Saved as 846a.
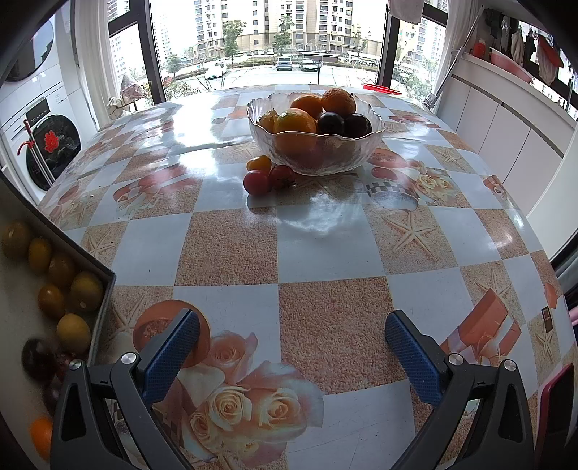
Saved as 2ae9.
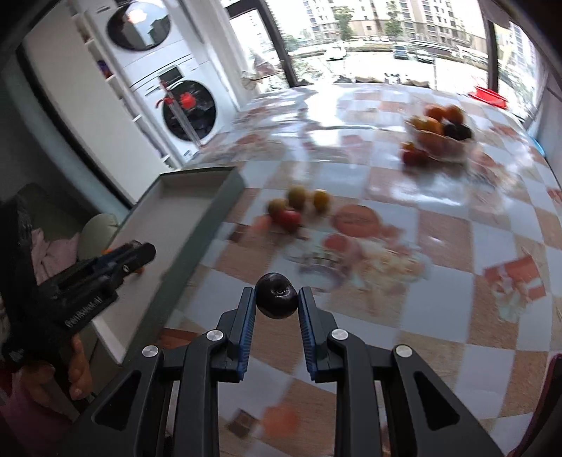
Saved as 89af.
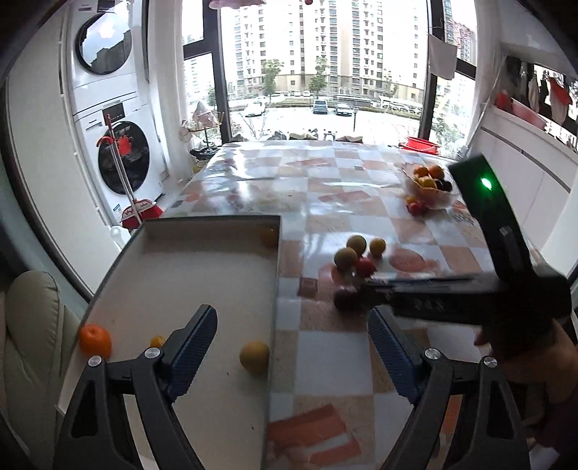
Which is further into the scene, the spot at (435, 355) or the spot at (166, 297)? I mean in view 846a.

The spot at (166, 297).

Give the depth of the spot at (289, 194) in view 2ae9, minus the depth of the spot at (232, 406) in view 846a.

15.0 cm.

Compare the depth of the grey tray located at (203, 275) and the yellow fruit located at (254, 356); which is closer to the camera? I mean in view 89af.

The yellow fruit.

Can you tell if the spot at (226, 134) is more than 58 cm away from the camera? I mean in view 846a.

No.

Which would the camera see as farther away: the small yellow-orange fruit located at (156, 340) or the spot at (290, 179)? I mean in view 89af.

The spot at (290, 179).

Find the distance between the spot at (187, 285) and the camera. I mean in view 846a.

~12.5 cm.

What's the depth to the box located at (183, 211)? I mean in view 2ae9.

~32.3 cm.

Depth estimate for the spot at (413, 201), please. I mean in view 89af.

~33.7 cm.

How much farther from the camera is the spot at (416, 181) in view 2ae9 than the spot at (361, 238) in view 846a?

6.5 cm.

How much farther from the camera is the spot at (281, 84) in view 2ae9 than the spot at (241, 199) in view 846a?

135.7 cm.

